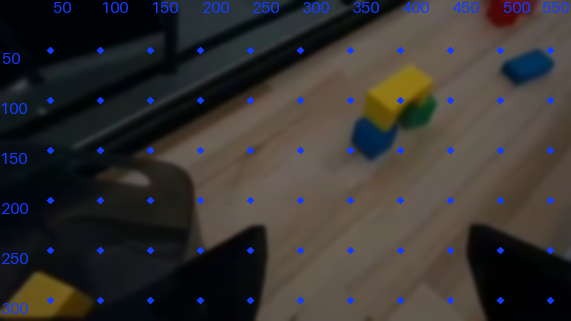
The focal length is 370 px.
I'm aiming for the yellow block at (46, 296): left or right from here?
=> Left, that's it.
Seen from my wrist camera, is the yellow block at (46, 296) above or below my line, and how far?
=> Shift 8.7cm down to line up.
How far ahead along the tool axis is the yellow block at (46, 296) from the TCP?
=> It's 8.8cm.
